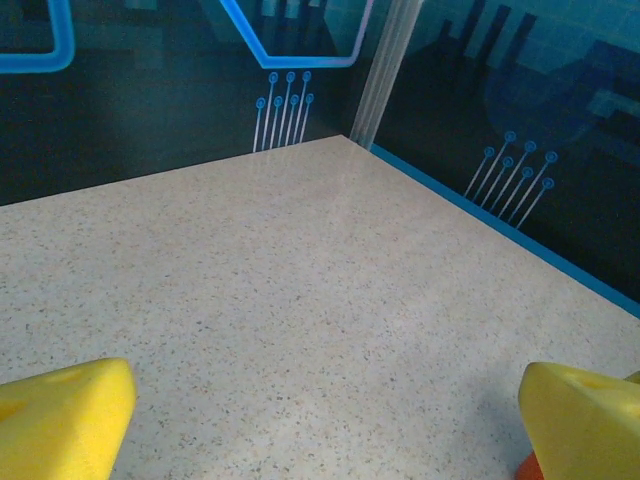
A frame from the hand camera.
Of the surface at 547,81 and the surface at 411,335, which one is farther from the camera?
=> surface at 547,81
The surface at 77,448 — depth? Report lengths in centimetres. Just the number.
=> 7.5
In terms of distance to the camera, which is greater: the surface at 141,88 or the surface at 480,462?
=> surface at 141,88
Estimate the distance between the camera and the surface at 398,69. Report lengths in centimetres. Just the number.
=> 75.4
What's the as-the-crow-flies distance from the surface at 480,462 to the surface at 568,375? Report lengths in centimetres. Just the number.
=> 30.7
Kindly provide the distance between the surface at 398,69 and the surface at 411,335. Report lengths in centimetres. Just the number.
=> 54.8
What is the distance between the camera and the surface at 568,375? Report lengths in centimetres. Just the number.
=> 8.3
How much distance lies between the surface at 141,88 and the surface at 77,448, point to point? Report lengths in centimetres. Just the number.
=> 48.2
